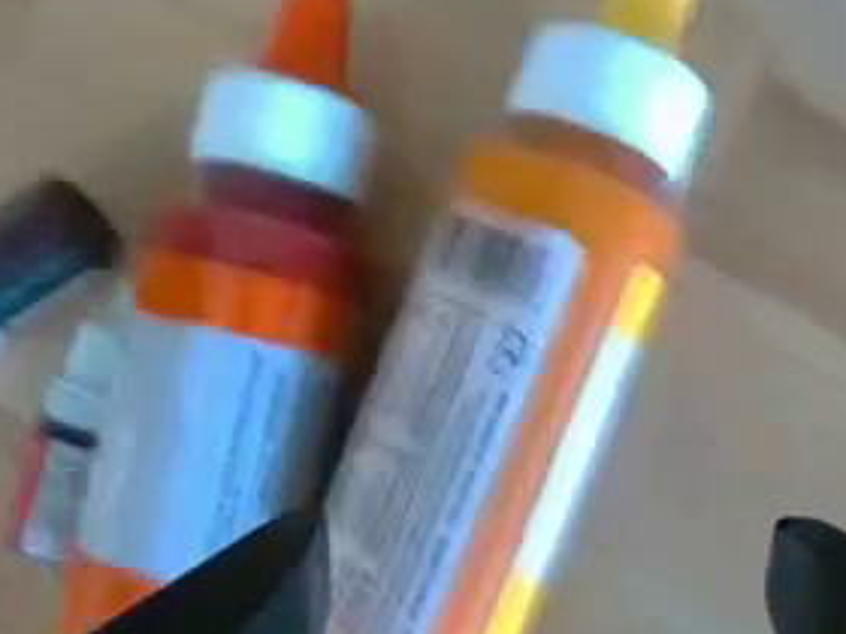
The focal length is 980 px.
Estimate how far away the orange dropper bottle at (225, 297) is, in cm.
14.3
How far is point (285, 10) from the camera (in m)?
0.156
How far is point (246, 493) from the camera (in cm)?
14.2
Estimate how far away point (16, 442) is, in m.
0.182
